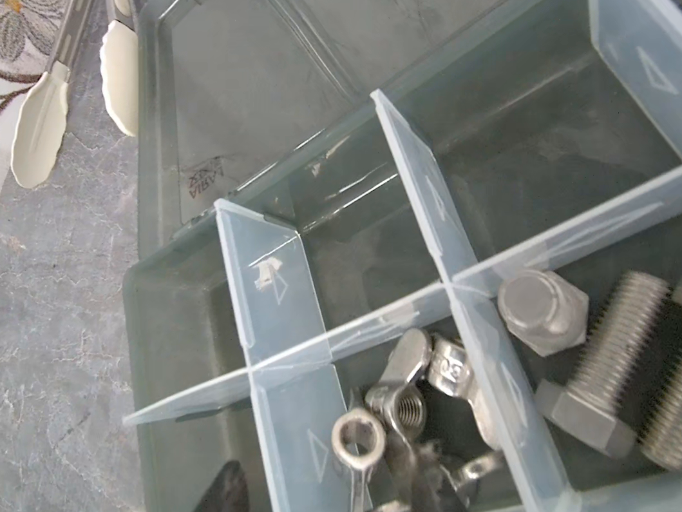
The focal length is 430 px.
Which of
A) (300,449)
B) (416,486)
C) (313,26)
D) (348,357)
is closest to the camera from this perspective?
(416,486)

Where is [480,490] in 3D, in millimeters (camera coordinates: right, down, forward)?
(48, 76, 158)

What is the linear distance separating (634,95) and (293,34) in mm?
165

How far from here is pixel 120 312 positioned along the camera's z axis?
11.34 inches

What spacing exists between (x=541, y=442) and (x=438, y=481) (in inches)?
2.31

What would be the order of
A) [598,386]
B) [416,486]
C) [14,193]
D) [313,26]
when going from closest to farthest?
[416,486] → [598,386] → [313,26] → [14,193]

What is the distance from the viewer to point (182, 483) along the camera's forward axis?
0.19 metres

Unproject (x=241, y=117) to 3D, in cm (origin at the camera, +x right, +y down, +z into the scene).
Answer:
(-5.6, -7.4, 24.2)

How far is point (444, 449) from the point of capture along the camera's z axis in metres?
0.16

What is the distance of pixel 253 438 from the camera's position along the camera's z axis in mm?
212

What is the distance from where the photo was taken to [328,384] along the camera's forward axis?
18.4cm

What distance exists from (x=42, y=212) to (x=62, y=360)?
131 mm

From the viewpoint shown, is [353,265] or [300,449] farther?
[353,265]

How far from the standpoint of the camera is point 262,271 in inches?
6.89

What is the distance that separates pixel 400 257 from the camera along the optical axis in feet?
0.61

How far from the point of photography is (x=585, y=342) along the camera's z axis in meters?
0.14

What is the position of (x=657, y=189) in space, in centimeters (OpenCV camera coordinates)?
(6.9, -1.4, 9.8)

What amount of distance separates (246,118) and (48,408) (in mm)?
250

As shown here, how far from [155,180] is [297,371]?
0.15 metres

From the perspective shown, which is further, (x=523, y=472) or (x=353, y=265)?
(x=353, y=265)

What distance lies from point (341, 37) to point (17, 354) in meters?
0.35

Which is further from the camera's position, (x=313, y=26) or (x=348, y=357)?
(x=313, y=26)

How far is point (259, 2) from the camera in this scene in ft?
0.83
